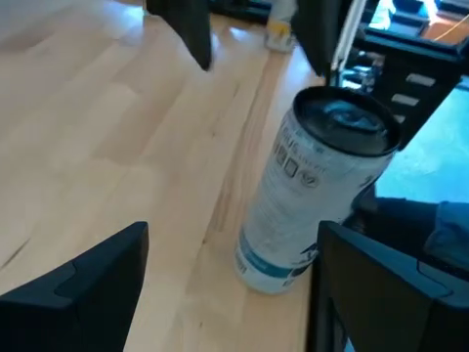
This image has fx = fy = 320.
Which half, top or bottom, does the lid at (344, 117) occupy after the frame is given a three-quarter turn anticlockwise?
bottom
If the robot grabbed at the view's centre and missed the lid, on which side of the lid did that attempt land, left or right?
left
